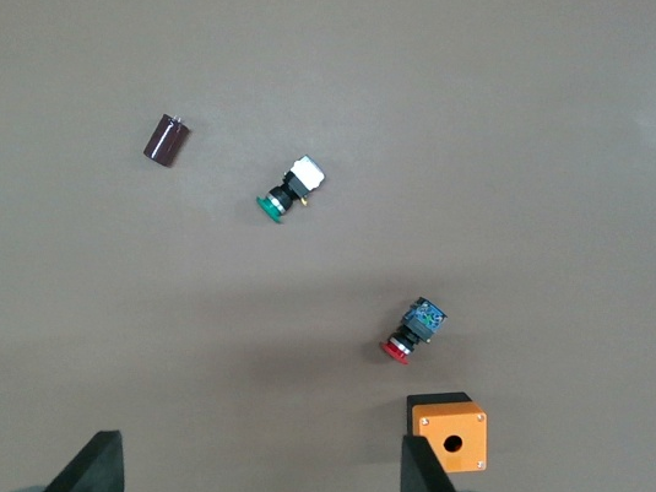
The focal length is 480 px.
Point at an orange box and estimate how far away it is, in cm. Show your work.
Position in the image: (445, 417)
Opposite edges: (408, 432), (486, 432)
Apparent span = 486 - 408 = 78 px
Physical span: about 8.7 cm
Distance = focal length * physical span / apparent span = 480 * 8.7 / 78 = 53.5 cm
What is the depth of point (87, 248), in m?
0.566
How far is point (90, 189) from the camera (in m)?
0.555
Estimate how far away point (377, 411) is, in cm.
60.1
